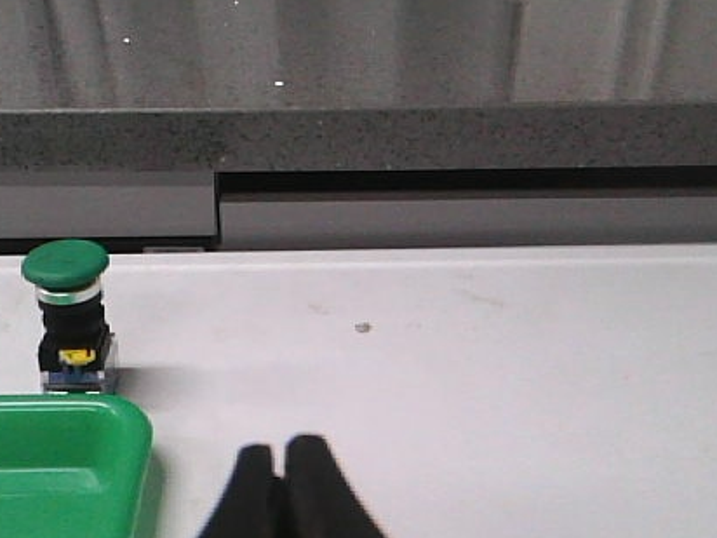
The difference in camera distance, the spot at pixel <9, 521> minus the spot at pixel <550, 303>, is -173 mm.
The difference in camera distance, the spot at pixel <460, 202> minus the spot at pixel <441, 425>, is 151 mm.
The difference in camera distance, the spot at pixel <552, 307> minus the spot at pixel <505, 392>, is 75 mm.
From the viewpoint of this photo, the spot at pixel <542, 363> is 458 mm away.
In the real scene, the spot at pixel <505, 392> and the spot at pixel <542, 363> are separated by 35 mm, point to point.
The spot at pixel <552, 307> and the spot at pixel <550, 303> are 4 mm apart.
